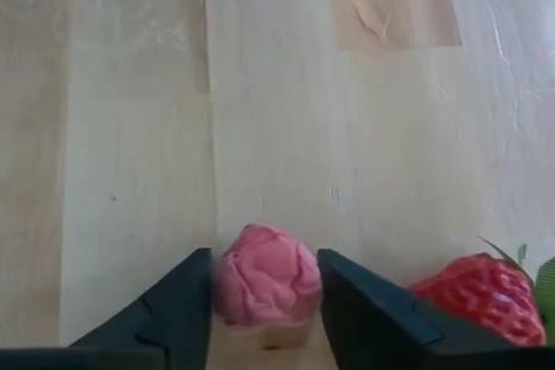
i need the depth for the red strawberry
Use m. No need to be exact. Answer in JSON. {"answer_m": 0.09}
Check whether the width of the pink fruit is under 0.015m. Answer in JSON. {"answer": false}
How far into the scene is the pink fruit, counting from the camera (m)? No need to be exact. Answer in JSON. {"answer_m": 0.09}
